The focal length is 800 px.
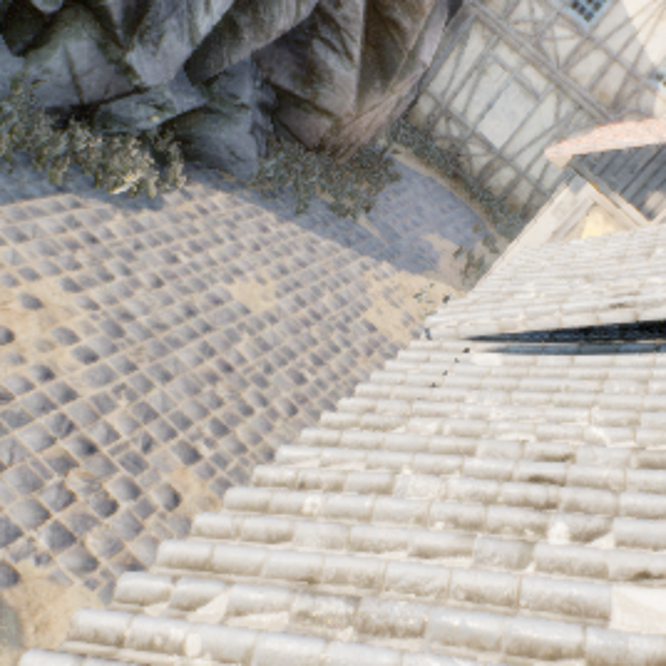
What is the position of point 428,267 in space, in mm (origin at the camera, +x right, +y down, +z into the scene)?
(1630, -1094, 13082)

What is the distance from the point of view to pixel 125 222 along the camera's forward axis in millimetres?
9215

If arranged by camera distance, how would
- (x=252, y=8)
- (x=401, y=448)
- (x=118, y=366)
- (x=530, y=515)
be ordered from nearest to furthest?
(x=530, y=515), (x=401, y=448), (x=118, y=366), (x=252, y=8)

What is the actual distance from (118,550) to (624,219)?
7399mm

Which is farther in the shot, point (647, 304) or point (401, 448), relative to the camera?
point (647, 304)

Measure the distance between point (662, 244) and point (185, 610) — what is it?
473 cm

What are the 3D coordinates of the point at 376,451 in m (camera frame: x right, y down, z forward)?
(0.18, 0.46, 3.08)

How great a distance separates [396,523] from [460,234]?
12.9 m

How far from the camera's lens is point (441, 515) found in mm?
2533

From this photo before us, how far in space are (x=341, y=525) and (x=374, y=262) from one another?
9711mm

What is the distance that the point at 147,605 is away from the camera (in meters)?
2.34

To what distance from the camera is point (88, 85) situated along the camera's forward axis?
9826mm

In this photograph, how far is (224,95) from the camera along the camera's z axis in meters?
11.4

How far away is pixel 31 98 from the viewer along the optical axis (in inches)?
377

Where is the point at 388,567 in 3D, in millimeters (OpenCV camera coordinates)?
(165, 659, 2237)

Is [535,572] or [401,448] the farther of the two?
[401,448]

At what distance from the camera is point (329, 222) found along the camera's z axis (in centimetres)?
1218

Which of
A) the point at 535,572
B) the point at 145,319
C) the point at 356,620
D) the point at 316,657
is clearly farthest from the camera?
the point at 145,319

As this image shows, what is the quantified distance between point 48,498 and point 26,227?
10.6 feet

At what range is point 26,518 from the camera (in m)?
5.92

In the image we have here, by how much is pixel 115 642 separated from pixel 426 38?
42.0 feet

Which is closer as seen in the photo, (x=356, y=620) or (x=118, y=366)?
(x=356, y=620)

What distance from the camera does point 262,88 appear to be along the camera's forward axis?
12.0m
